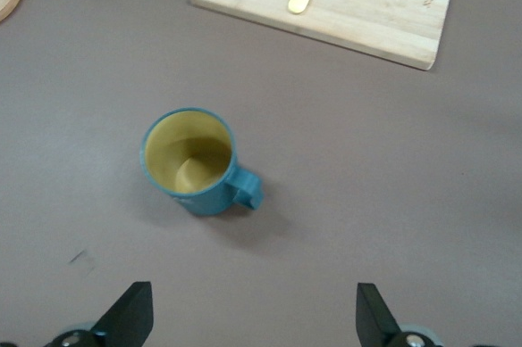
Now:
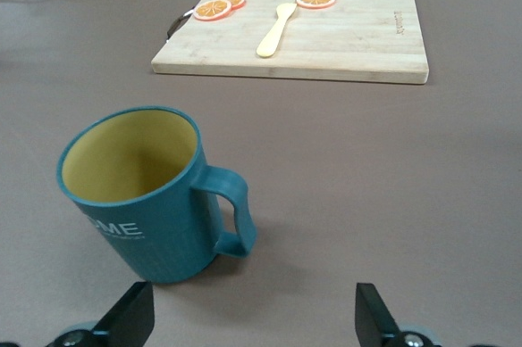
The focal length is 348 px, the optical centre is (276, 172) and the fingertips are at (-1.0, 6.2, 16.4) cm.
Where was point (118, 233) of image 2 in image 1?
[178, 200]
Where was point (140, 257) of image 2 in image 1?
[188, 206]
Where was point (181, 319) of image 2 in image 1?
[207, 240]
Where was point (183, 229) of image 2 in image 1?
[216, 199]
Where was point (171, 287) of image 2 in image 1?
[203, 218]
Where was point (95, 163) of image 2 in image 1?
[162, 150]
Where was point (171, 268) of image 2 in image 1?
[204, 209]
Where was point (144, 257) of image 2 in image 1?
[190, 206]
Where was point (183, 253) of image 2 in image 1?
[214, 206]
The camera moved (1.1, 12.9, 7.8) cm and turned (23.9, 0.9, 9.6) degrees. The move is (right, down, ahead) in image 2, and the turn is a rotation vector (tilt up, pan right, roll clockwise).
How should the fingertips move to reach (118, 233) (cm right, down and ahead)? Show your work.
In image 1: (178, 200)
Lens distortion: small
With the camera's turn undone = (178, 200) rotated by (-23.9, -0.9, -9.6) degrees = (178, 381)
Parallax in y = 381 - 233 = 148 px
Pixels from centre = 381 - 172 = 209 px
Depth = (focal length × move down - pixels from centre × move ahead) / parallax = (348 × 12.9 - 209 × 7.8) / 148 = (4489.2 - 1630.2) / 148 = 2859 / 148 = 19.3 cm
Right of the camera = (x - centre x) × depth / focal length = (118 - 276) × 19.3 / 348 = -8.8 cm
Down from the camera = (y - centre y) × depth / focal length = (233 - 172) × 19.3 / 348 = 3.4 cm
Offset = (right, down, depth) - fingertips = (-8.8, 3.4, 19.3) - (-1.0, 6.2, 16.4) = (-7.8, -2.8, 2.9) cm
Between the fingers? no
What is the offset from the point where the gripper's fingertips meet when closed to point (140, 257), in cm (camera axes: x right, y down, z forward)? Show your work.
In image 1: (188, 206)
Lens distortion: small
With the camera's turn undone = (188, 206) rotated by (-23.9, -0.9, -9.6) degrees = (190, 387)
Parallax in y = 387 - 257 = 130 px
Pixels from centre = 387 - 172 = 215 px
Depth = (focal length × move down - pixels from centre × move ahead) / parallax = (348 × 12.9 - 215 × 7.8) / 130 = (4489.2 - 1677) / 130 = 2812.2 / 130 = 21.6 cm
Right of the camera = (x - centre x) × depth / focal length = (140 - 276) × 21.6 / 348 = -8.4 cm
Down from the camera = (y - centre y) × depth / focal length = (257 - 172) × 21.6 / 348 = 5.3 cm
Offset = (right, down, depth) - fingertips = (-8.4, 5.3, 21.6) - (-1.0, 6.2, 16.4) = (-7.4, -0.9, 5.2) cm
Between the fingers? no
